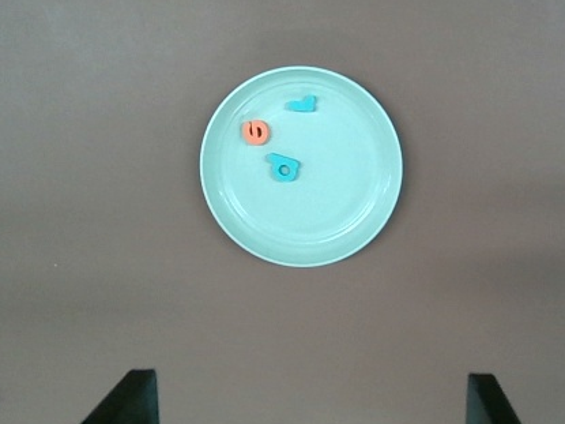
measured fingertip distance to the blue plate at (308, 212): 39 cm
